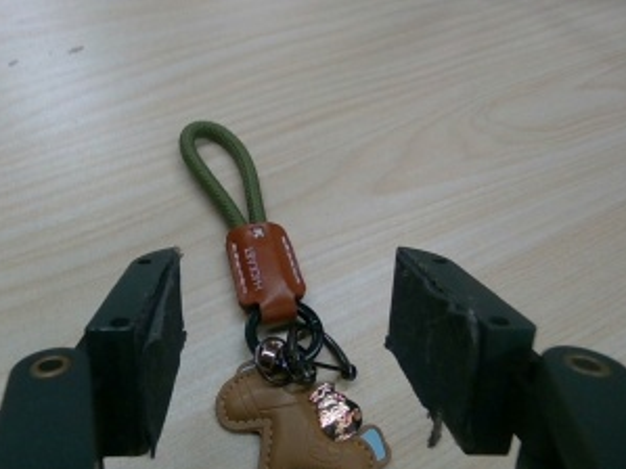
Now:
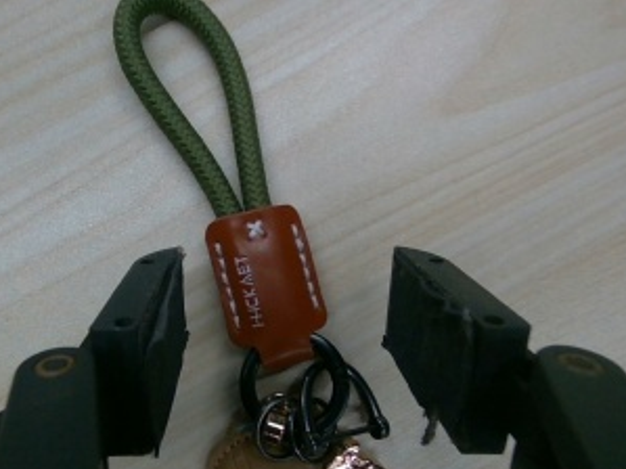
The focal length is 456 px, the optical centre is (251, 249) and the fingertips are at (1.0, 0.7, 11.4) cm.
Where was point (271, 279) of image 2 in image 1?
[268, 261]
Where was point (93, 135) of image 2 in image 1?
[153, 195]
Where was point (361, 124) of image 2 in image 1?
[324, 196]
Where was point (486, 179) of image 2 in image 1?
[407, 227]
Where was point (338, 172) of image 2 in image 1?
[311, 219]
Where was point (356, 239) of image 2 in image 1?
[325, 257]
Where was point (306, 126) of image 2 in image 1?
[290, 196]
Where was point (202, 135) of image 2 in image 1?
[225, 189]
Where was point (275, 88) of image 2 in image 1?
[272, 176]
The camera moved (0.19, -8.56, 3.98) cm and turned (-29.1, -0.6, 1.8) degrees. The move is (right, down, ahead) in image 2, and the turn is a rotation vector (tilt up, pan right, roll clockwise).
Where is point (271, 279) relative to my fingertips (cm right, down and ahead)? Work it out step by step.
In image 1: (268, 261)
Lens distortion: small
Corrected for the turn = (268, 261) rotated by (29.1, 0.6, -1.8) degrees = (272, 10)
Parallax in y = 10 - 279 = -269 px
Pixels from centre = 10 - 249 = -239 px
Depth = (focal length * move down - pixels from centre * move ahead) / parallax = (456 * (-8.56) - (-239) * 3.98) / (-269) = (-3903.36 - (-951.22)) / (-269) = -2952.14 / (-269) = 11.0 cm
Right of the camera = (x - centre x) * depth / focal length = (271 - 251) * 11.0 / 456 = 0.5 cm
Down from the camera = (y - centre y) * depth / focal length = (279 - 249) * 11.0 / 456 = 0.7 cm
From the fingertips = (right, down, depth) - fingertips = (0.5, 0.7, 11.0) - (1.0, 0.7, 11.4) = (-0.5, 0.0, -0.4) cm
If I closed now, would that point be between the fingertips? yes
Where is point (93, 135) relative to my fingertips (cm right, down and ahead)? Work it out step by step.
In image 1: (153, 195)
Lens distortion: small
Corrected for the turn = (153, 195) rotated by (29.1, 0.6, -1.8) degrees = (131, -76)
Parallax in y = -76 - 135 = -211 px
Pixels from centre = -76 - 249 = -325 px
Depth = (focal length * move down - pixels from centre * move ahead) / parallax = (456 * (-8.56) - (-325) * 3.98) / (-211) = (-3903.36 - (-1293.5)) / (-211) = -2609.86 / (-211) = 12.4 cm
Right of the camera = (x - centre x) * depth / focal length = (93 - 251) * 12.4 / 456 = -4.3 cm
Down from the camera = (y - centre y) * depth / focal length = (135 - 249) * 12.4 / 456 = -3.1 cm
From the fingertips = (right, down, depth) - fingertips = (-4.3, -3.1, 12.4) - (1.0, 0.7, 11.4) = (-5.3, -3.8, 1.0) cm
If I closed now, would that point be between the fingertips? no
